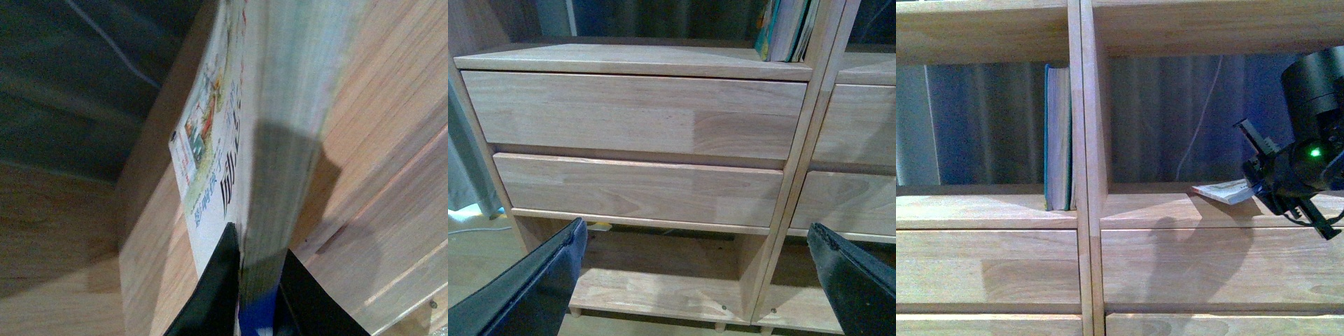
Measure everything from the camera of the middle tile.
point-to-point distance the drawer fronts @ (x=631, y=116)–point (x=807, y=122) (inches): 11.0
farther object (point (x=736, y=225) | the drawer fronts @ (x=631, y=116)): point (x=736, y=225)
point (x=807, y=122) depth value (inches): 17.0
